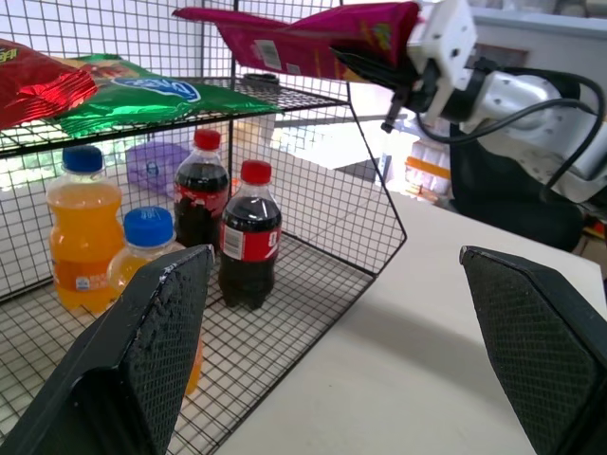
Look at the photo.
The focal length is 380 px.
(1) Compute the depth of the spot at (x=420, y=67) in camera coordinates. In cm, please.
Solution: 27cm
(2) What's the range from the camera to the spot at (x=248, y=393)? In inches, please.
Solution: 12in
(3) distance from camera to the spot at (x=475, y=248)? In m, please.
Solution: 0.10m
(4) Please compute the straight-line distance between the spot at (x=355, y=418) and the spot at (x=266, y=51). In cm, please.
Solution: 35cm
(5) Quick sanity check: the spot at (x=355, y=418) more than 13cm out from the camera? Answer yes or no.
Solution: yes
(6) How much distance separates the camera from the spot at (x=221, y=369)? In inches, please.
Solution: 13in
